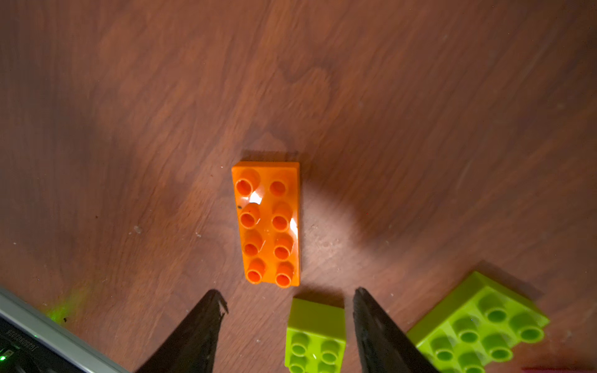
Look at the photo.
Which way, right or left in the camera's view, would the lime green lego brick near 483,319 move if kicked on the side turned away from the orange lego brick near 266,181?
Left
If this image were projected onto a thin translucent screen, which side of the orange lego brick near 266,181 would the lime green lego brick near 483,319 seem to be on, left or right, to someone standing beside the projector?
Right
